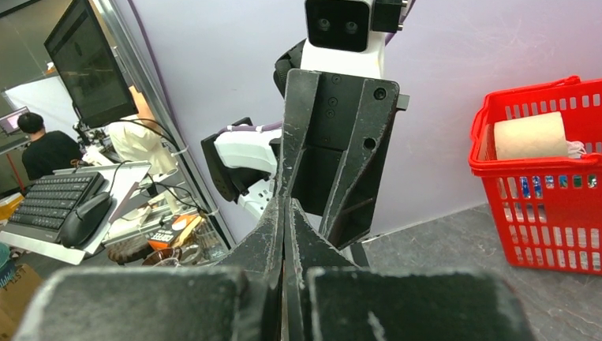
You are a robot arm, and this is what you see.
Measured from the camera, the closer of point x=581, y=60 and point x=34, y=48 is point x=581, y=60.
Looking through the camera, point x=577, y=221 is about 20.4 in away.
In this image, the depth of point x=515, y=9 is roughly 27.6 in.
In this image, the depth of point x=211, y=302 is roughly 1.3 in.
Point x=561, y=59 is at a depth of 29.3 in.
The z-distance from the camera to point x=39, y=64 is 152.2 in.
Going straight from point x=515, y=9 to point x=39, y=64 covers 190.4 in.
